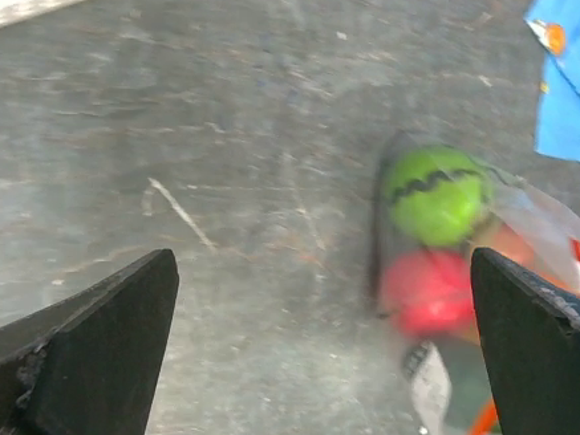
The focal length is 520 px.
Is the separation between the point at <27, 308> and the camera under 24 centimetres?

No.

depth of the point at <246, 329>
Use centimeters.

About 39.6 centimetres.

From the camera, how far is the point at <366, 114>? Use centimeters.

About 42.3 centimetres.

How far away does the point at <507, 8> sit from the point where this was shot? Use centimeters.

About 48.3 centimetres.

